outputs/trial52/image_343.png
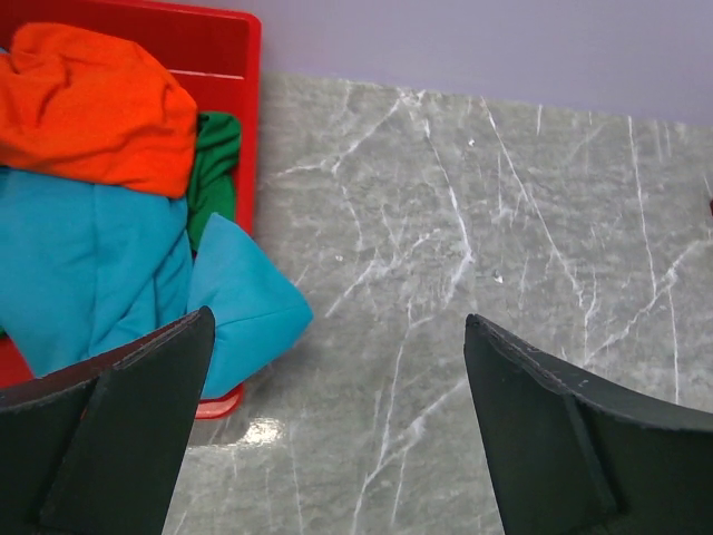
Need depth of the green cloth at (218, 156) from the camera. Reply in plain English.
Looks like 43.9 centimeters.
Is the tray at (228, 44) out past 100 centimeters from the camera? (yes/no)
No
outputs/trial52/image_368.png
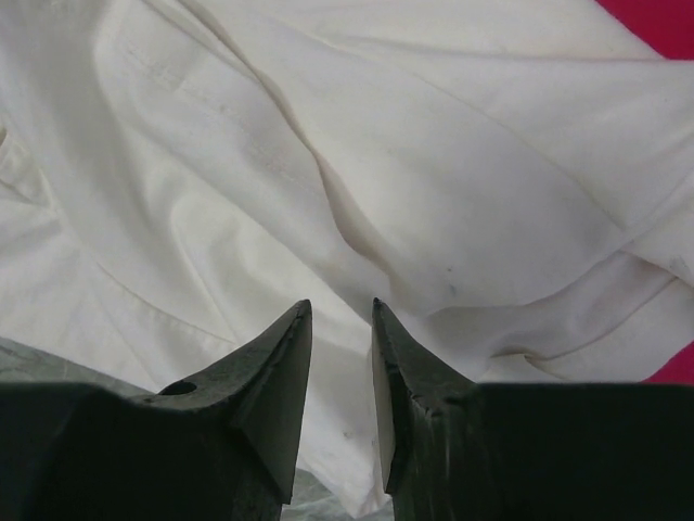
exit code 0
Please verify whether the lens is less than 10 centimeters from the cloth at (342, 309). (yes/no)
No
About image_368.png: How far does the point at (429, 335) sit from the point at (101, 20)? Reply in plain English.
It's about 17.7 centimeters.
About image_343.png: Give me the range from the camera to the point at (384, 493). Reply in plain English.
Depth: 35.8 centimeters.
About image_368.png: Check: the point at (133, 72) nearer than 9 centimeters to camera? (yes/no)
No
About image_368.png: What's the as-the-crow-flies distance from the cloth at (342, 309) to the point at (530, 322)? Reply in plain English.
It comes to 7.8 centimeters.
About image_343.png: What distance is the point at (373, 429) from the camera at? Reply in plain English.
It's roughly 38.0 centimeters from the lens.
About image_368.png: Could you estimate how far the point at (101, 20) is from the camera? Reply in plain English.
That's 15.9 centimeters.
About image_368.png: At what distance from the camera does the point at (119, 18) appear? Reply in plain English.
Roughly 15.7 centimeters from the viewpoint.
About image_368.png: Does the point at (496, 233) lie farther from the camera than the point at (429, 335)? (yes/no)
No
